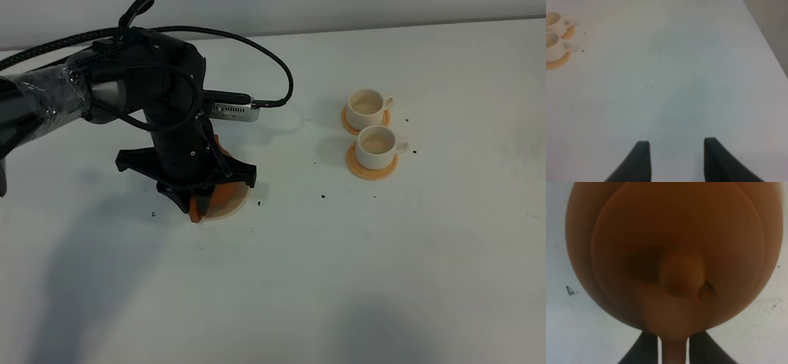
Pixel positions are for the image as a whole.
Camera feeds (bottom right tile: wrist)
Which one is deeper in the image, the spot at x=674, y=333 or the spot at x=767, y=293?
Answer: The spot at x=767, y=293.
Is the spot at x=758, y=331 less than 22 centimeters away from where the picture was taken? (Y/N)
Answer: Y.
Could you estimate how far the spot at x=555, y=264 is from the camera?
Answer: ~15.8 centimeters.
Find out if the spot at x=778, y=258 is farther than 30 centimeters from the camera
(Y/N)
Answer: N.
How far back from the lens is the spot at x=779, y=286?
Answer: ~15.3 centimeters.
